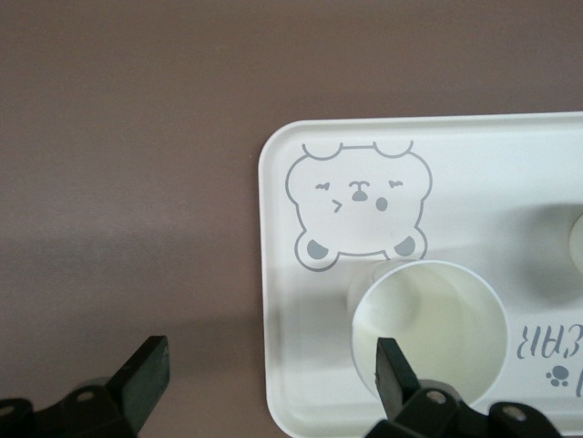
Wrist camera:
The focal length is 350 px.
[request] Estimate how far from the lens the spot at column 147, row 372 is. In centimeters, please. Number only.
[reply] 12.9
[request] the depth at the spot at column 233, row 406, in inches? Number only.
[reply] 10.0
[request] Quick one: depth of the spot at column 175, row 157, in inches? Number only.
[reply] 10.0
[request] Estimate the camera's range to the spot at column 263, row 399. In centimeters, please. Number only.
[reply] 25.4
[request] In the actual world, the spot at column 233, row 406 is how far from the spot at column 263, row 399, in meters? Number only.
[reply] 0.023
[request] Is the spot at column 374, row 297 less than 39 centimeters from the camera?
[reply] Yes.
